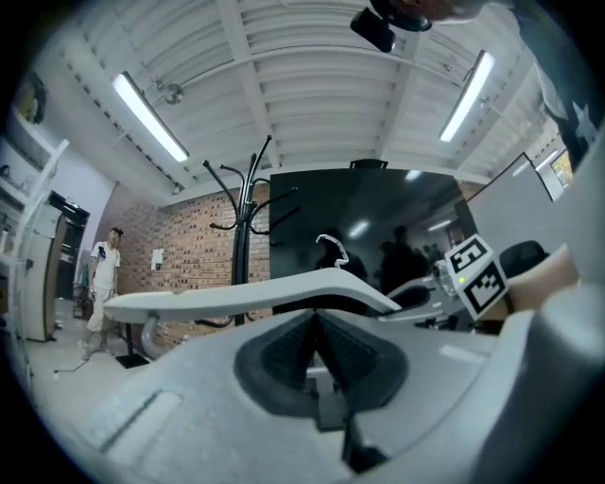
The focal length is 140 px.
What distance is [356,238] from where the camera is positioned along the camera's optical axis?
527mm

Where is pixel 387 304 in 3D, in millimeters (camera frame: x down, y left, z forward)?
(96, -118, 185)

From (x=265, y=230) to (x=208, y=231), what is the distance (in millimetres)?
738

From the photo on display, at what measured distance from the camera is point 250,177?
506 mm

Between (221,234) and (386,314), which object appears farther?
(221,234)

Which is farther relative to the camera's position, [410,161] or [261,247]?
[410,161]

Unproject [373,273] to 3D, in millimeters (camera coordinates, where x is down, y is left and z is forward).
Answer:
(121, -240, 480)

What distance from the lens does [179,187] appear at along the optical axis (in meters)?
1.777

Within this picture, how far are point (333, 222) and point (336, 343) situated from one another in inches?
19.86

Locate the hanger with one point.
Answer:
(236, 295)

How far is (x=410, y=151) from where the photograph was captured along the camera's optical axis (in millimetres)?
1588

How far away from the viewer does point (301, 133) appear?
4.742 ft

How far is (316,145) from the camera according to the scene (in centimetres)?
160.4

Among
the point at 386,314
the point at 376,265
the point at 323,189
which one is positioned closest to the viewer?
the point at 386,314

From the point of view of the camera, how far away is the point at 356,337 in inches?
2.50

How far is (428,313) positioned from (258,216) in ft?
5.078

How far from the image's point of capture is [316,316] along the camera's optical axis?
9.9 centimetres

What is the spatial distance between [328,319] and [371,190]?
2.079 ft
